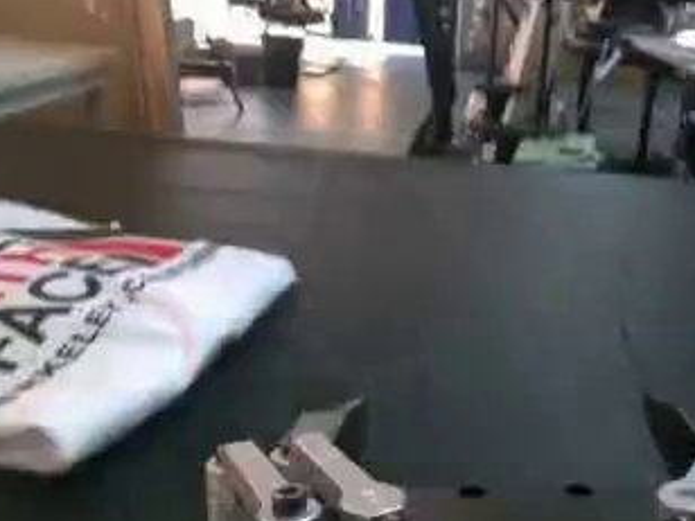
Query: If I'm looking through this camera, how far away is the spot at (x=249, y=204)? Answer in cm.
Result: 68.5 centimetres.
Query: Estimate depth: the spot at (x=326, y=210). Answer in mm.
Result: 673 millimetres.
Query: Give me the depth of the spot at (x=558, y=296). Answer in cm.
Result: 50.5 centimetres.
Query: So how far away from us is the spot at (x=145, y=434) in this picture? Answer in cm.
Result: 35.5 centimetres.
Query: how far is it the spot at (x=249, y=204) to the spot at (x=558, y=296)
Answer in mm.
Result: 305 millimetres.
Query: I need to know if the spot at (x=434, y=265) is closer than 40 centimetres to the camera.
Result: Nope.
